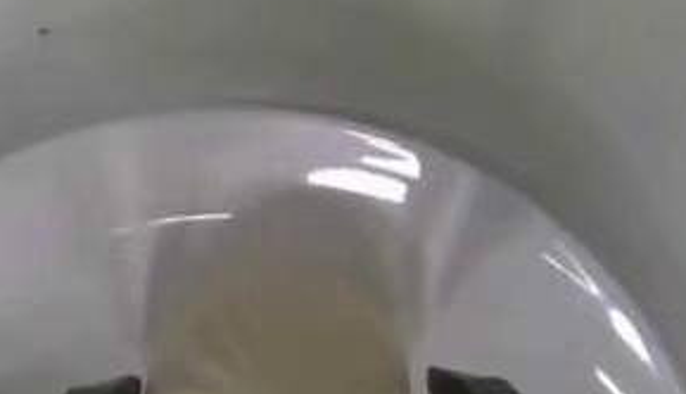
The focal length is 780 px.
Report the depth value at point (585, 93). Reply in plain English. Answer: Roughly 0.285m from the viewpoint.
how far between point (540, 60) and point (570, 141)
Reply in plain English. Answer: approx 0.030m
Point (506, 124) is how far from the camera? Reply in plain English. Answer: The depth is 0.278m.
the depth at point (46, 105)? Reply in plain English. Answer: Maybe 0.242m.
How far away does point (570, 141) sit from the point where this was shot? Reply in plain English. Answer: Close to 0.283m.
